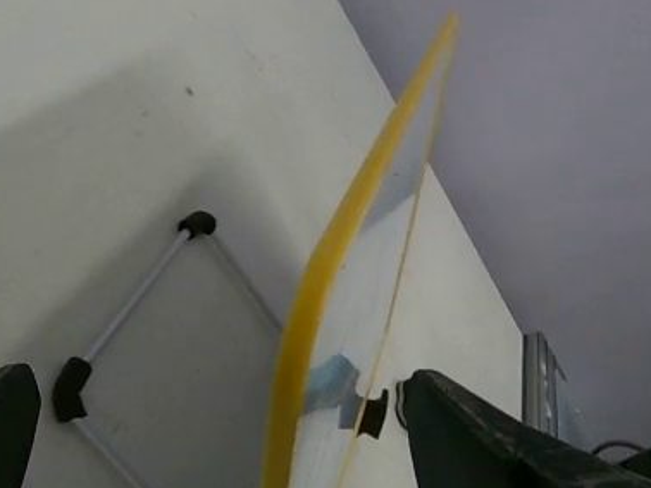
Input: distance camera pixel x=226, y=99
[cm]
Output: The camera is 45.4 centimetres from pixel x=226, y=99.
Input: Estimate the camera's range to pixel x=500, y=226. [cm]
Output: Maybe 88.9 centimetres.
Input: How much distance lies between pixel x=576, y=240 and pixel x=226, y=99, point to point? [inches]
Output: approx 22.7 inches
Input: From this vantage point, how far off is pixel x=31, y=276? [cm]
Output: That's 25.6 centimetres.
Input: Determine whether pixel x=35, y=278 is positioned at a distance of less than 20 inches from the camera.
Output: Yes.
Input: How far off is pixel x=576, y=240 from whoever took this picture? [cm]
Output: That's 88.2 centimetres.
